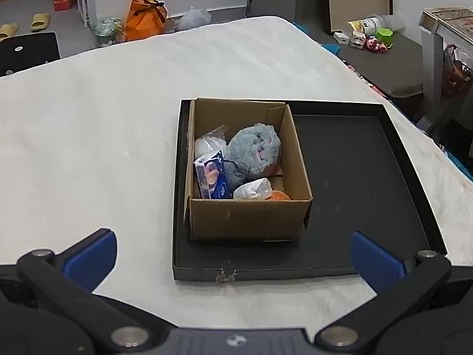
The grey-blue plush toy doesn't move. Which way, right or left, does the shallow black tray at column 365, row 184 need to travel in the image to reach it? left
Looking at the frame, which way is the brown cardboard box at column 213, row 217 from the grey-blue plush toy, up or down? down
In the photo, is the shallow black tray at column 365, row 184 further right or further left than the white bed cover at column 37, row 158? right
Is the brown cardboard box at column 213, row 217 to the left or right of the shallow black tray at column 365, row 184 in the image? left
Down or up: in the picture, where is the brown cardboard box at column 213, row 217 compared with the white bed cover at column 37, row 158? down
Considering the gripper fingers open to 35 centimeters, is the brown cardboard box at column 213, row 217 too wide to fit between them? no
